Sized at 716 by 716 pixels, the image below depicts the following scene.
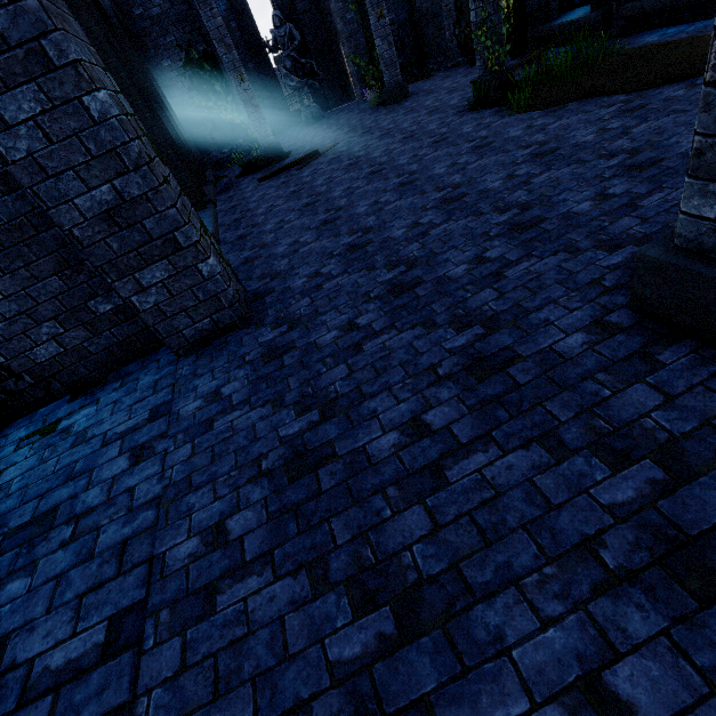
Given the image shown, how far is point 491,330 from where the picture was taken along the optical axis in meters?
2.93

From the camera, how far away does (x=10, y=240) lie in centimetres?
372

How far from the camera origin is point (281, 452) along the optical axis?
2.75m

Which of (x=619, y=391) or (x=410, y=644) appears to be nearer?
(x=410, y=644)

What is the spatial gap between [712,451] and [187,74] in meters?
19.4

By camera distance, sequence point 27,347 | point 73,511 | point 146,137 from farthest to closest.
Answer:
point 27,347 > point 146,137 > point 73,511

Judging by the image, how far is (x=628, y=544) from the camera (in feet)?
5.33

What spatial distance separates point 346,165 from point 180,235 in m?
6.32

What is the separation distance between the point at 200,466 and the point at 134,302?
6.88ft

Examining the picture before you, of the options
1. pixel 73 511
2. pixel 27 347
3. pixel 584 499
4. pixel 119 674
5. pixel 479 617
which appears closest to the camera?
pixel 479 617

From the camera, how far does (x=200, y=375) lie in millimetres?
3976

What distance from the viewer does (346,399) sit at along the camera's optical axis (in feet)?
9.60

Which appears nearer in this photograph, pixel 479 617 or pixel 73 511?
pixel 479 617

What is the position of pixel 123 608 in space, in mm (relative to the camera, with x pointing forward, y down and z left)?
(2290, 1565, 1463)

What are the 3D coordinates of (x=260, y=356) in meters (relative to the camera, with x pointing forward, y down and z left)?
(3.83, -0.01, 1.01)

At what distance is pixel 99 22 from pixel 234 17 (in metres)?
13.5

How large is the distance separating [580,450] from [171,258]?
396 cm

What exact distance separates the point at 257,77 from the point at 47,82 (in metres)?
18.6

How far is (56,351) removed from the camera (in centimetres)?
441

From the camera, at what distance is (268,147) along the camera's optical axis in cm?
1268

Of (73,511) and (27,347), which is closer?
(73,511)

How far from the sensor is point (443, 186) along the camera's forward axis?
5604 millimetres

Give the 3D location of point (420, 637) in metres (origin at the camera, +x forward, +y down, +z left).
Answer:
(1.64, 1.26, -0.28)
